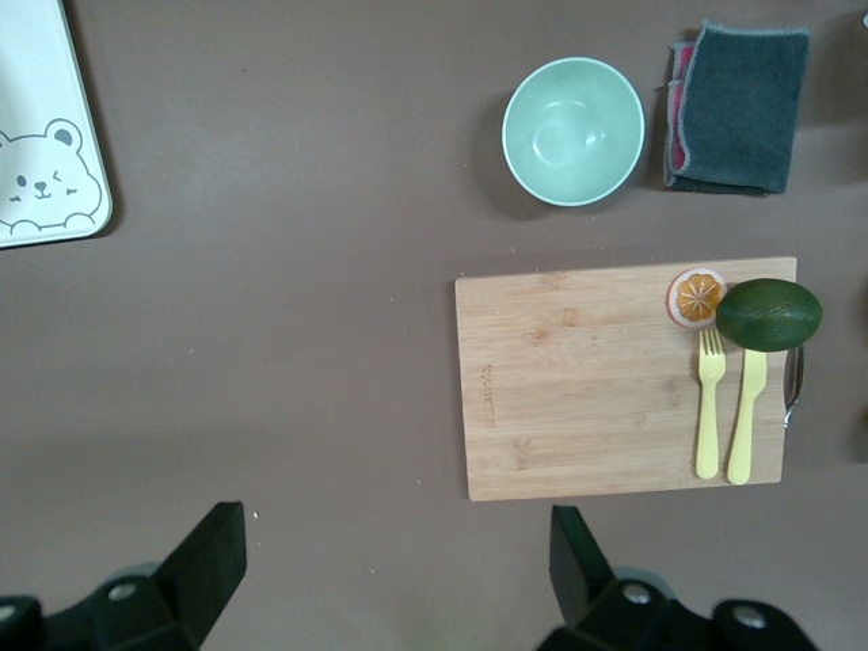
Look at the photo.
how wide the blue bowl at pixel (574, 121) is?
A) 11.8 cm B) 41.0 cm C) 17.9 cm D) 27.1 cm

A

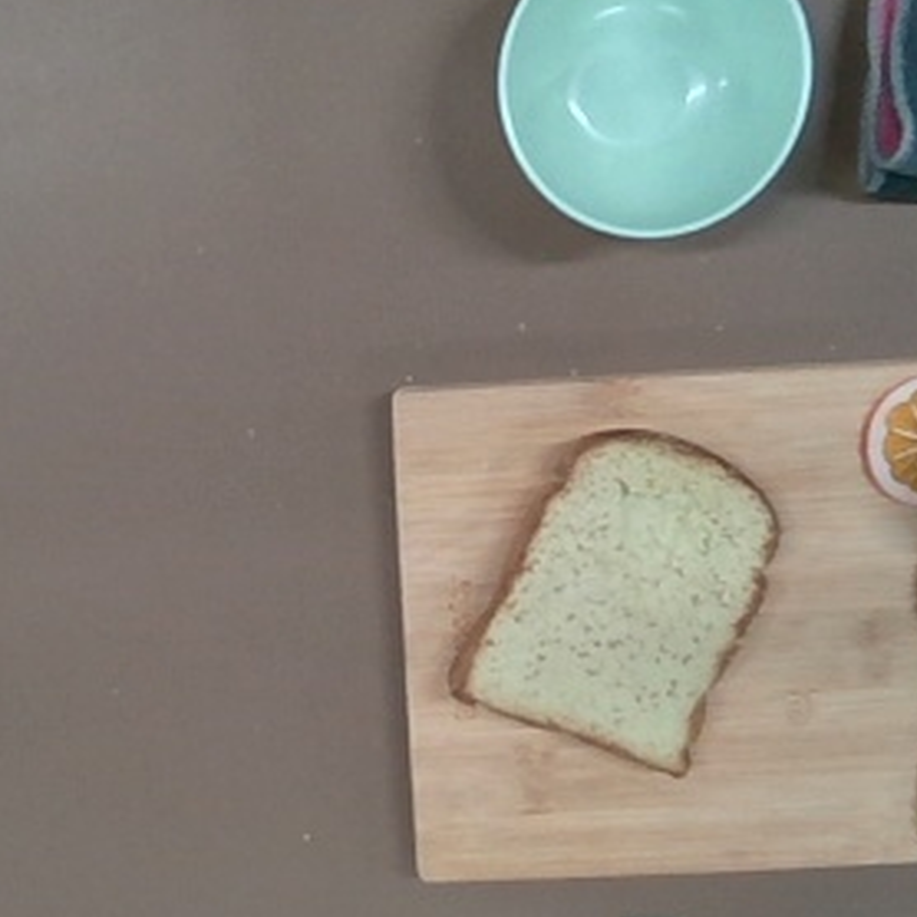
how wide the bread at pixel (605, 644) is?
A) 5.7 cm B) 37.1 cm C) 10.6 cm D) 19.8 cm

C

